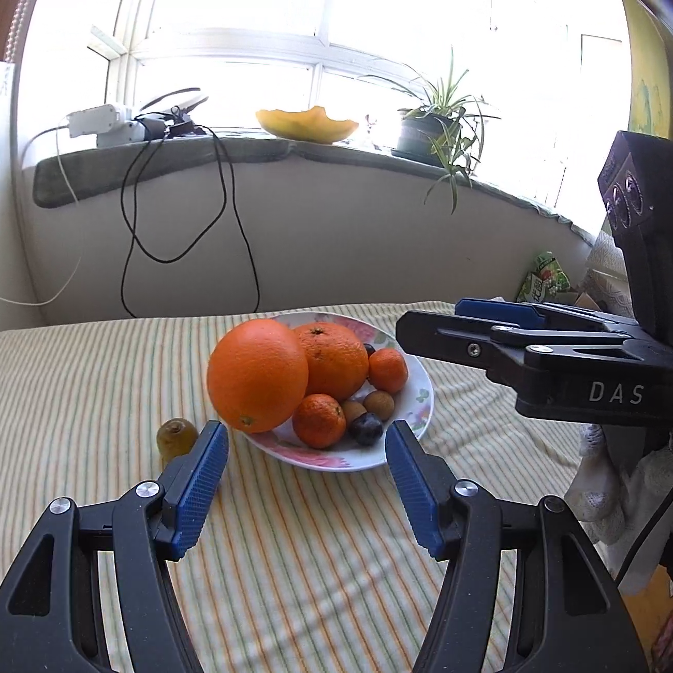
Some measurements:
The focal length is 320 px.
Query: After img = np.fliplr(img), which side of the big orange at column 257, row 370 is the kiwi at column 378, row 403 on, left or right?
Result: left
Query: If a box is put right beside the big orange at column 257, row 370 on its right-hand side in the picture, is it horizontally closer to the kiwi than the big orange at column 257, row 370 is?
Result: yes
